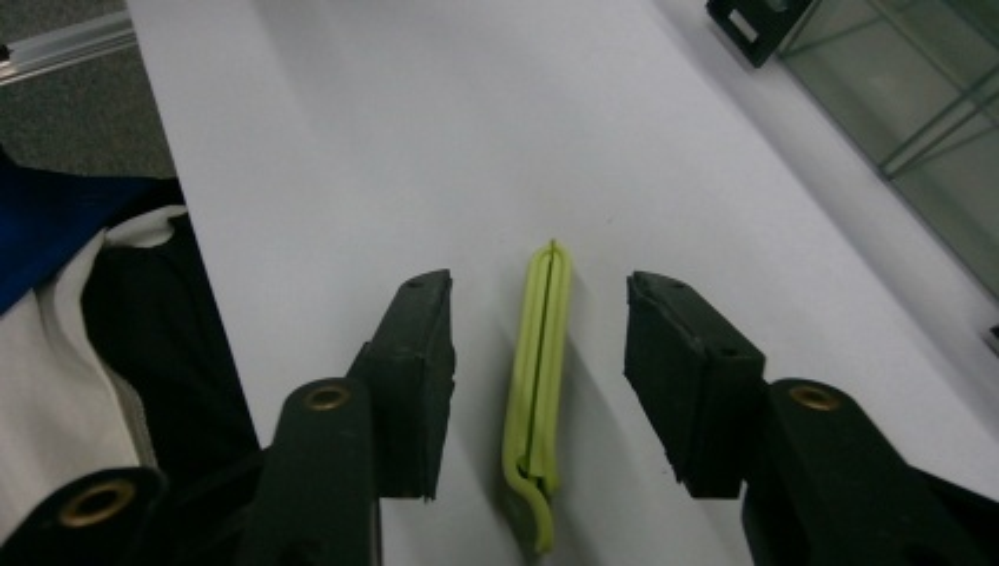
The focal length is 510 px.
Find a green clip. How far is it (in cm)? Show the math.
Position in the image: (536, 383)
Edges: (527, 502), (544, 248)
Span in the image = √((544 - 527)² + (502 - 248)²) = 255 px
Physical span ≈ 5.6 cm
Distance = focal length · physical span / span in the image = 510 · 5.6 / 255 = 11.2 cm
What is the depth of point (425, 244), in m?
0.137
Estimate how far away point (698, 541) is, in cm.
11.0
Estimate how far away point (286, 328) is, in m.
0.129
